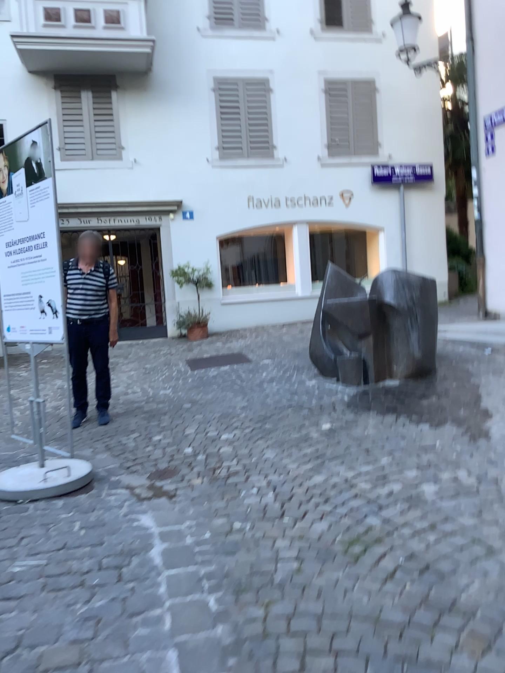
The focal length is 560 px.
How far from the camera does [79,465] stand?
3.73 metres

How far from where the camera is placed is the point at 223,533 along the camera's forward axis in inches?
109

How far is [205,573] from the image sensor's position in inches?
95.2

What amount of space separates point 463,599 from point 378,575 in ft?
1.11

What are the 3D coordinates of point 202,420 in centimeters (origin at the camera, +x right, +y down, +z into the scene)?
(-42, 79, 483)

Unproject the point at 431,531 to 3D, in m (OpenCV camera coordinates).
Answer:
(0.84, 0.94, 2.59)

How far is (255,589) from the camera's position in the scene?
226 cm

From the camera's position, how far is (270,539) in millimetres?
2662

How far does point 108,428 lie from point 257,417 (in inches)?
53.0

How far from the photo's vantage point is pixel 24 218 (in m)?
3.73

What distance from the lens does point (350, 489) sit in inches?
123

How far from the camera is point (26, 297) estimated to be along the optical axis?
12.5 feet

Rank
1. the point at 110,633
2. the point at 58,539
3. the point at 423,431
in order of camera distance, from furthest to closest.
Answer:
the point at 423,431 > the point at 58,539 > the point at 110,633

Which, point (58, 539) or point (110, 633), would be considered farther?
point (58, 539)

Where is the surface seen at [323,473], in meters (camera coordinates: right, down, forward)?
(0.44, 0.87, 3.38)

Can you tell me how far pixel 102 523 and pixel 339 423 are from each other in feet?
6.56

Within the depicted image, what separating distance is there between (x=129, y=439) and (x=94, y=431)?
1.50ft

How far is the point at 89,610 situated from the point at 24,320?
218 centimetres

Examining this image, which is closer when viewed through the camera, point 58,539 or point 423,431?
point 58,539

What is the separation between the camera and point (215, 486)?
11.2ft

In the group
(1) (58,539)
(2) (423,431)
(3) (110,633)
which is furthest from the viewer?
(2) (423,431)

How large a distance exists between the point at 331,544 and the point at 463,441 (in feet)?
4.95
